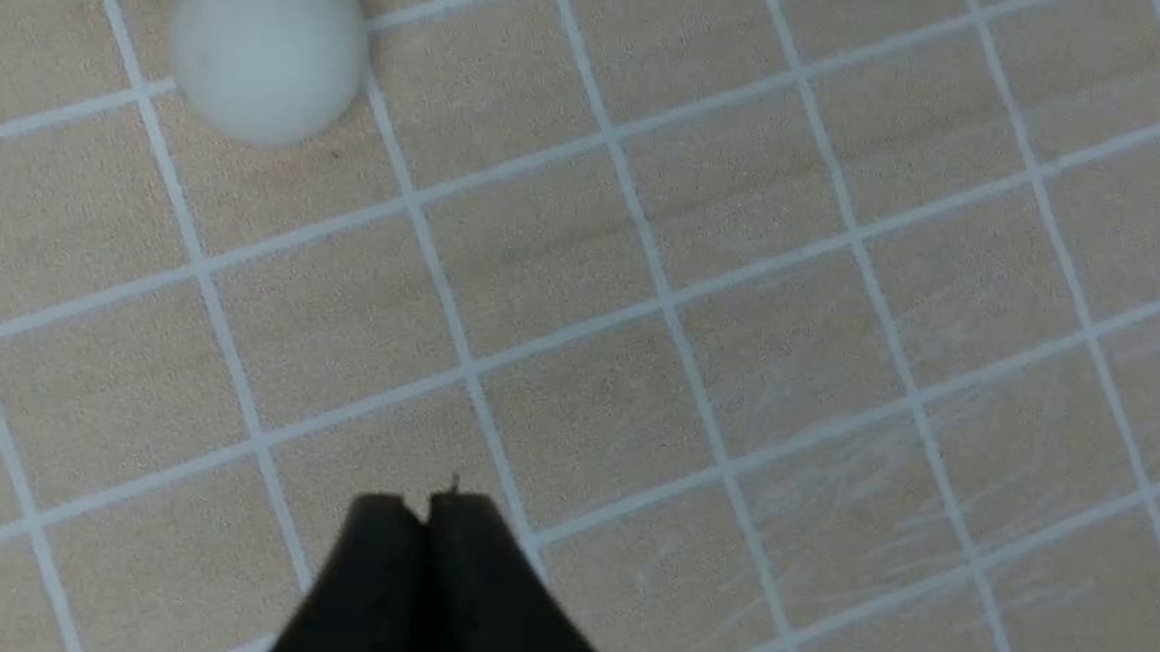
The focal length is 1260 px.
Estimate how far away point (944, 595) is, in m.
0.287
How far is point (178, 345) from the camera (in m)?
0.264
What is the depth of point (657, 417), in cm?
28.0
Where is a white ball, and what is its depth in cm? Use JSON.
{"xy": [267, 18], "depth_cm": 23.9}
